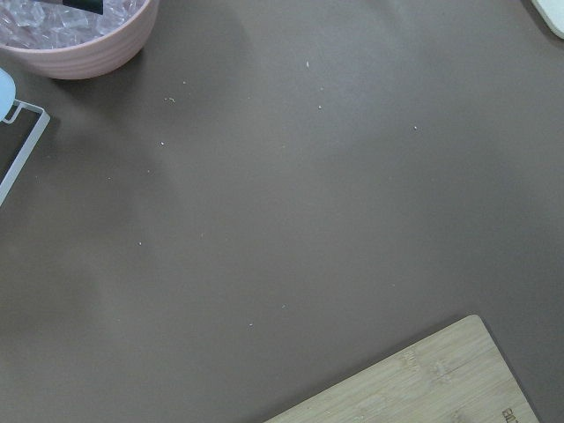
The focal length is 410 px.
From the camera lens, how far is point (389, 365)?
37.6 cm

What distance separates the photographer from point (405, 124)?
0.476m

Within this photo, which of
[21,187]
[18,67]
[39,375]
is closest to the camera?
[39,375]

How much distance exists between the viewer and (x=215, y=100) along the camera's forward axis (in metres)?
0.460

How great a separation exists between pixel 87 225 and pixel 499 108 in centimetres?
48.4

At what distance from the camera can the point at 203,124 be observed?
0.450 m

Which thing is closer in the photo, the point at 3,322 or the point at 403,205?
the point at 3,322

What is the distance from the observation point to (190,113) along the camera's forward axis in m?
0.452

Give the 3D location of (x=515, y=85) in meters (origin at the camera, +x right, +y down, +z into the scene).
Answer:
(0.292, -0.161, 0.510)

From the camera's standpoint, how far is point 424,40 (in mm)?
518

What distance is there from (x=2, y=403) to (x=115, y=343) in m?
0.102

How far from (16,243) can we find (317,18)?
422 mm

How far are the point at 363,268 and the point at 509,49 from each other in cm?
35.8

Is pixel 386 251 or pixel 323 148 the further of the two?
pixel 323 148

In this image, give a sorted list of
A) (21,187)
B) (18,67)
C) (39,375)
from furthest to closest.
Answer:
(18,67), (21,187), (39,375)

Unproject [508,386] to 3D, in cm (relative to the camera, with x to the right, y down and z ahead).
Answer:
(21.1, 16.1, 38.1)

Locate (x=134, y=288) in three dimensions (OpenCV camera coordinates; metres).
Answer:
(-0.140, 0.071, 0.389)

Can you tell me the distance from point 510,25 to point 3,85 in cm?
59.1

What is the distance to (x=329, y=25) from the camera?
510 mm

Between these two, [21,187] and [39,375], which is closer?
[39,375]

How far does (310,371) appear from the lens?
0.381m

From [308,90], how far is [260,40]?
3.43 inches

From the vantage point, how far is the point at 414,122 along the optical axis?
47.8 centimetres
